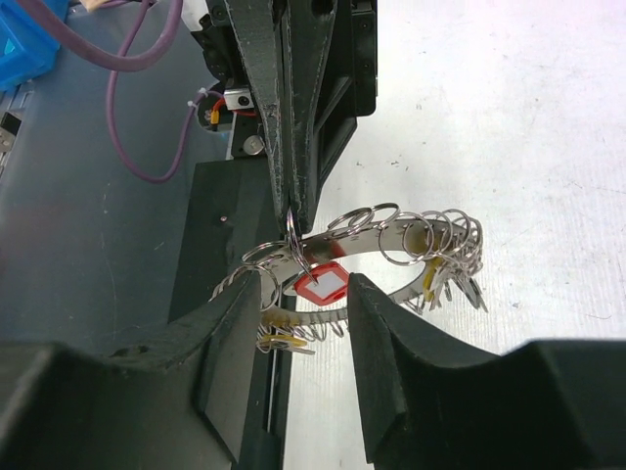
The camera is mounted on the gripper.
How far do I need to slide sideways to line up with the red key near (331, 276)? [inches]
0.5 inches to the right
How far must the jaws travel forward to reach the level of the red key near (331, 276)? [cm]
around 1.3 centimeters
